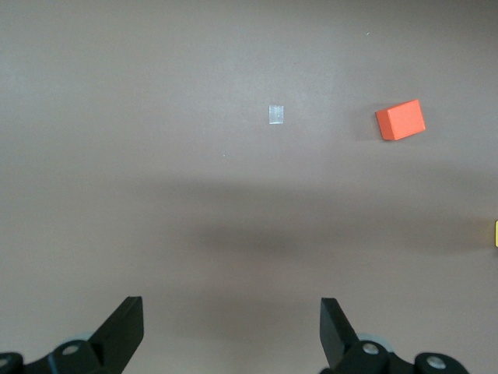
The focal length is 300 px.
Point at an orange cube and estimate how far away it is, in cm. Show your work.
Pixel: (400, 121)
Endpoints: (396, 105), (405, 136)
Apparent span = sqrt((405 - 396)^2 + (136 - 105)^2) = 32 px
Real span ≈ 5.1 cm
Depth = focal length * real span / apparent span = 300 * 5.1 / 32 = 47.8 cm
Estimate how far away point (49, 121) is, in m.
0.52
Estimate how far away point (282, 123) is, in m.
0.51
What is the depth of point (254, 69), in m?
0.49
